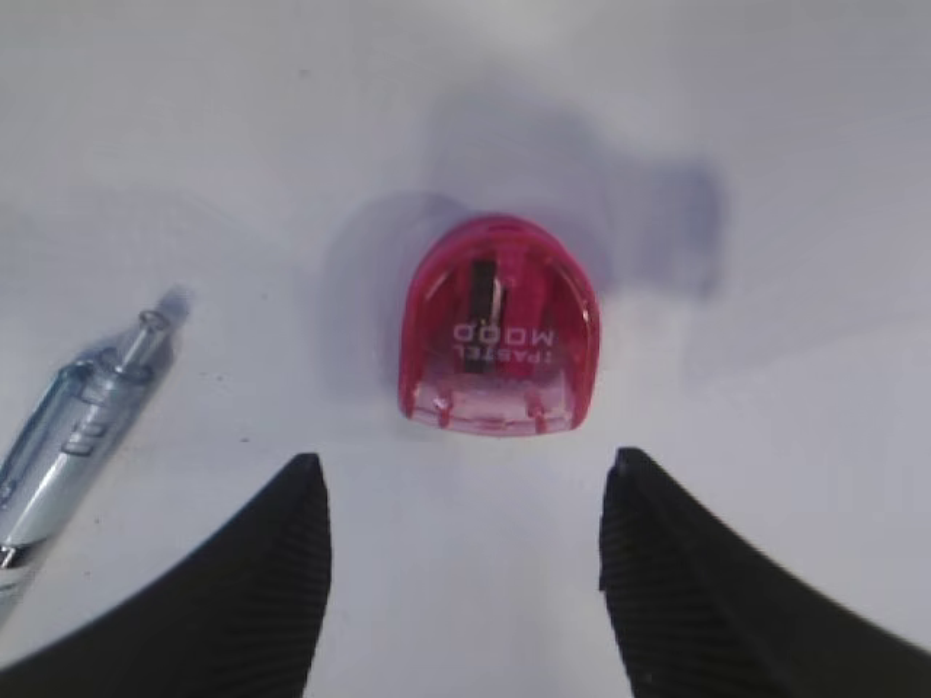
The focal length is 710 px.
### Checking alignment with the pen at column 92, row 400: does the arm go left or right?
Left for the pen.

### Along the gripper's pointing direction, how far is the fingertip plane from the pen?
Estimated 0.018m.

